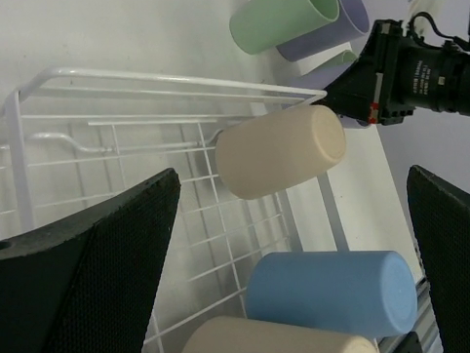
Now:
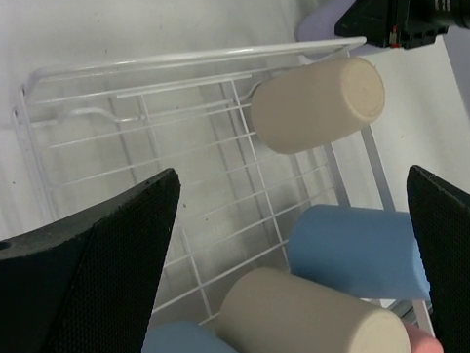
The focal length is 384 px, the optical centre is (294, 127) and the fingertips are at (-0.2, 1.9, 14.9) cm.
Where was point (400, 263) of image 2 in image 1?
[368, 297]
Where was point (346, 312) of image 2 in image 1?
[327, 340]
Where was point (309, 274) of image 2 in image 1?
[272, 317]
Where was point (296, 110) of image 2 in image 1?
[267, 150]
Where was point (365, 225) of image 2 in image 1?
[328, 266]
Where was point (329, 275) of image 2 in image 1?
[293, 316]
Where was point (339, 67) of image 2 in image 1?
[310, 112]
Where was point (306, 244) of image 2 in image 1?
[264, 290]
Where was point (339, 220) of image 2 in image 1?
[301, 263]
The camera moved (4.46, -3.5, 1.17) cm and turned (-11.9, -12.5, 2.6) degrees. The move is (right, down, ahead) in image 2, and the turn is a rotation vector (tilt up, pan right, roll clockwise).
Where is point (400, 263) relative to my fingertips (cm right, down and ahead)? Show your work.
Match in image 1: (368, 297)
Lens distortion: small
Corrected for the turn = (368, 297) rotated by (11.9, 12.5, -2.6) degrees = (458, 211)
Parallax in x = 458 - 400 = 58 px
Pixels from centre = 458 - 294 = 164 px
Depth = (focal length * move right - pixels from centre * move ahead) / parallax = (384 * 4.46 - 164 * 1.17) / 58 = (1712.64 - 191.88) / 58 = 1520.76 / 58 = 26.2 cm
Right of the camera = (x - centre x) * depth / focal length = (400 - 294) * 26.2 / 384 = 7.2 cm
Down from the camera = (y - centre y) * depth / focal length = (263 - 127) * 26.2 / 384 = 9.3 cm
From the fingertips = (right, down, depth) - fingertips = (7.2, 9.3, 26.2) - (-0.2, 1.9, 14.9) = (7.4, 7.4, 11.3) cm
Between the fingers? no
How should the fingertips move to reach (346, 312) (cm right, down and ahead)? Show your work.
Match in image 1: (327, 340)
Lens distortion: small
Corrected for the turn = (327, 340) rotated by (11.9, 12.5, -2.6) degrees = (415, 248)
Parallax in x = 415 - 346 = 69 px
Pixels from centre = 415 - 294 = 121 px
Depth = (focal length * move right - pixels from centre * move ahead) / parallax = (384 * 4.46 - 121 * 1.17) / 69 = (1712.64 - 141.57) / 69 = 1571.07 / 69 = 22.8 cm
Right of the camera ~ 3.2 cm
Down from the camera ~ 11.1 cm
From the fingertips = (right, down, depth) - fingertips = (3.2, 11.1, 22.8) - (-0.2, 1.9, 14.9) = (3.4, 9.2, 7.9) cm
Between the fingers? no
